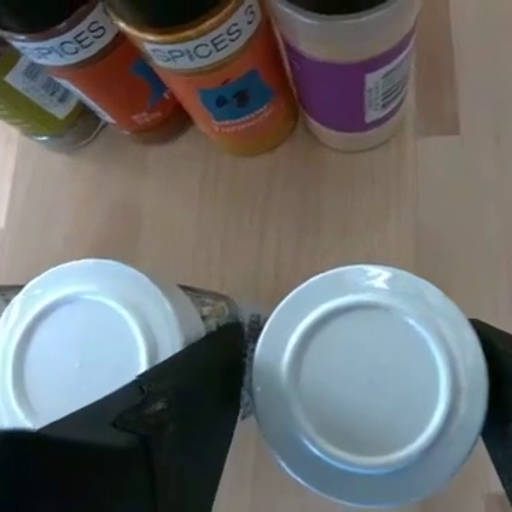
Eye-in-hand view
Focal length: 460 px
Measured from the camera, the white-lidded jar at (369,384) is eight centimetres away.
